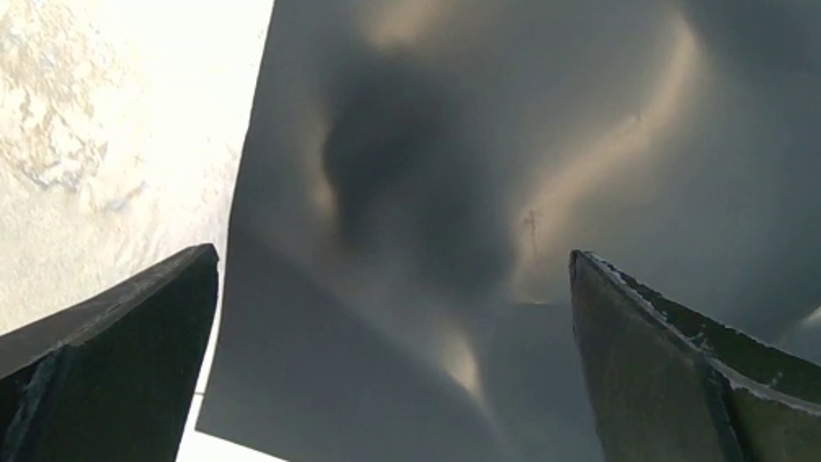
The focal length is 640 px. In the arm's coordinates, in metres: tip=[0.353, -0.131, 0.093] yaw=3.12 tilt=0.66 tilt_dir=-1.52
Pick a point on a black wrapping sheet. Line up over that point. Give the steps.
Black wrapping sheet: pixel (606, 5)
Where the gripper would land: (413, 185)
Offset right in the picture ≈ 0.064 m
Offset up in the picture ≈ 0.062 m
Picture right, in the arm's axes = (cos(yaw), sin(yaw)) = (cos(3.12), sin(3.12)) = (-1.000, 0.022)
Picture up, in the arm's axes = (-sin(yaw), cos(yaw)) = (-0.022, -1.000)
Move = offset right × picture right + offset up × picture up = 0.064 × (-1.000, 0.022) + 0.062 × (-0.022, -1.000) = (-0.065, -0.061) m
New position = tip + move = (0.353, -0.131) + (-0.065, -0.061) = (0.288, -0.192) m
Length of the move = √((-0.065)² + (-0.061)²) = 0.089 m
Lined up already (within 0.02 m)? 0.089 ≥ 0.02, so no
